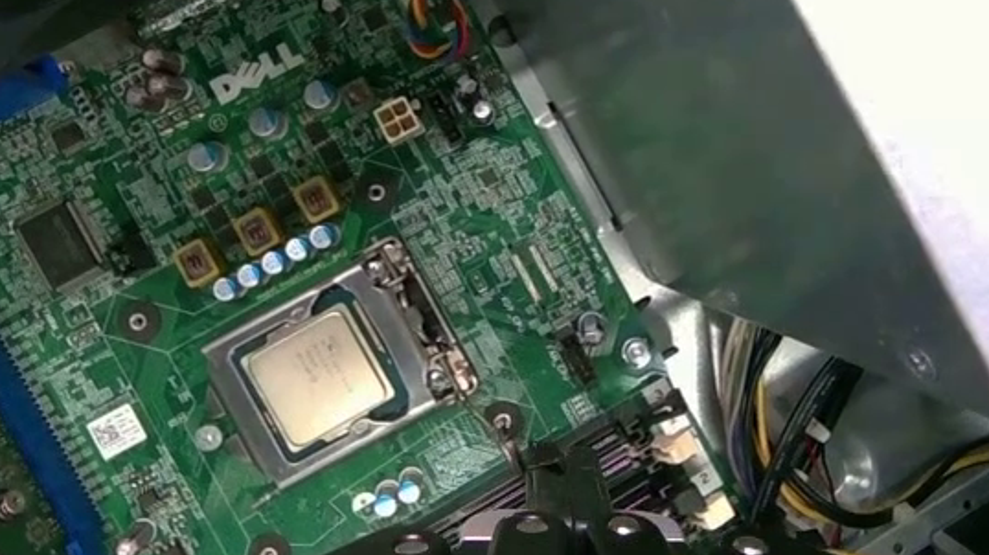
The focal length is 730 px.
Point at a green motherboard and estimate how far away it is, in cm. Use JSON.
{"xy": [486, 223], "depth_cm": 21.1}
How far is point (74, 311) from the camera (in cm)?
20.1
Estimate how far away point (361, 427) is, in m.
0.20
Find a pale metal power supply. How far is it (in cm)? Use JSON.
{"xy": [815, 13], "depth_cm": 7.3}
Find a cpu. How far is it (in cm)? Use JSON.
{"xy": [315, 373], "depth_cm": 20.1}
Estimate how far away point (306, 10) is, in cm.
20.9
